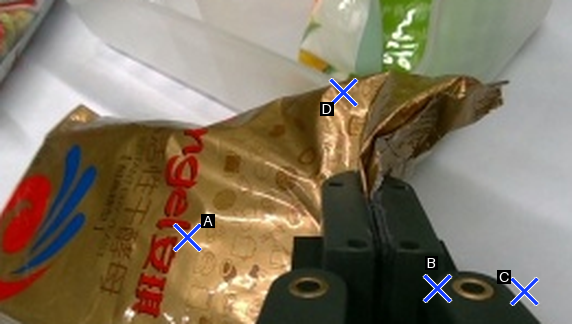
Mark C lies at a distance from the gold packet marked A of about 10.0 cm.
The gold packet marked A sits 12.6 cm from the camera.
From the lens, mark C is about 13.6 cm away.
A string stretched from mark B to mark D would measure 5.9 cm.
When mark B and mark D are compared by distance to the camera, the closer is mark B.
